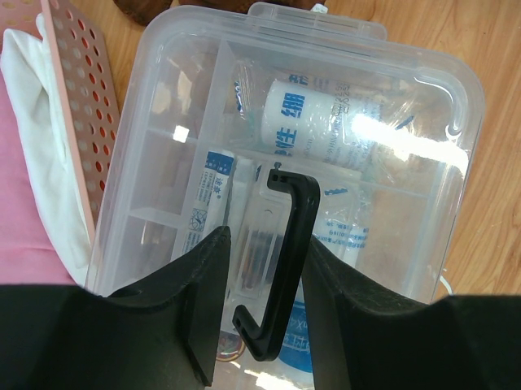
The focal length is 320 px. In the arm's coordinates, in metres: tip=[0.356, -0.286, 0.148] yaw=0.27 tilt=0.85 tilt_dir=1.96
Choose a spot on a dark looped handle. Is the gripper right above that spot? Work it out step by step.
Dark looped handle: at (263, 340)
Spot straight below the gripper: (265, 236)
Gap right in the picture ≈ 0.004 m
Gap up in the picture ≈ -0.037 m
Picture right, in the arm's axes = (cos(yaw), sin(yaw)) = (cos(0.27), sin(0.27)) = (0.964, 0.267)
Picture up, in the arm's axes = (-sin(yaw), cos(yaw)) = (-0.267, 0.964)
Move = gap right * picture right + gap up * picture up = 0.004 * (0.964, 0.267) + (-0.037) * (-0.267, 0.964) = (0.014, -0.035) m
New position = tip + move = (0.356, -0.286) + (0.014, -0.035) = (0.370, -0.321) m
Distance to move = sqrt(0.014^2 + (-0.035)^2) = 0.038 m
Lined up (within 0.02 m)? 0.038 >= 0.02, so no
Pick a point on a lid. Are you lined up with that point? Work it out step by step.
Lid: at (236, 97)
Spot straight below the gripper: (265, 236)
Gap right in the picture ≈ -0.016 m
Gap up in the picture ≈ 0.068 m
Picture right, in the arm's axes = (cos(yaw), sin(yaw)) = (cos(0.27), sin(0.27)) = (0.964, 0.267)
Picture up, in the arm's axes = (-sin(yaw), cos(yaw)) = (-0.267, 0.964)
Move = gap right * picture right + gap up * picture up = -0.016 * (0.964, 0.267) + 0.068 * (-0.267, 0.964) = (-0.034, 0.061) m
New position = tip + move = (0.356, -0.286) + (-0.034, 0.061) = (0.322, -0.225) m
Distance to move = sqrt((-0.034)^2 + 0.061^2) = 0.070 m
Lined up (within 0.02 m)? 0.070 >= 0.02, so no
